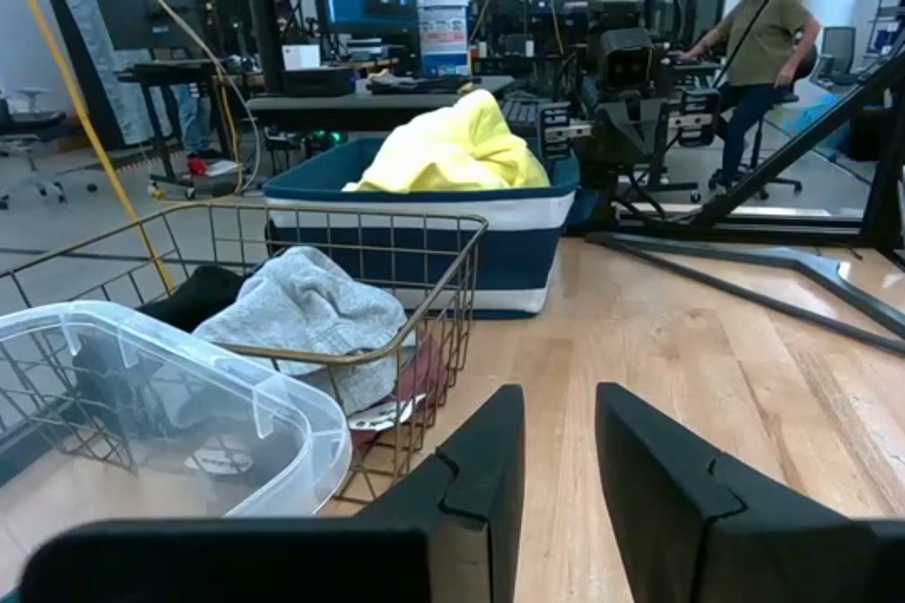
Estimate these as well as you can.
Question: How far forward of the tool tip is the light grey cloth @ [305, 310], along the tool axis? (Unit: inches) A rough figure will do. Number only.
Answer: 9

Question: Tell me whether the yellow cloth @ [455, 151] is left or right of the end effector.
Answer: left

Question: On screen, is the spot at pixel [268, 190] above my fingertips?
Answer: yep

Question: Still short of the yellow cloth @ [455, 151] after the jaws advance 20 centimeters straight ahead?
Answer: yep

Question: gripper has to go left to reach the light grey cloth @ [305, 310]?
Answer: yep

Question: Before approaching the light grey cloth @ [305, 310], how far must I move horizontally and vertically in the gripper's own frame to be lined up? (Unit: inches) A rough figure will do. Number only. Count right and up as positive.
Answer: (-6, -3)

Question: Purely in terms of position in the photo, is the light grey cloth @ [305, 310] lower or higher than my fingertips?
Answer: higher

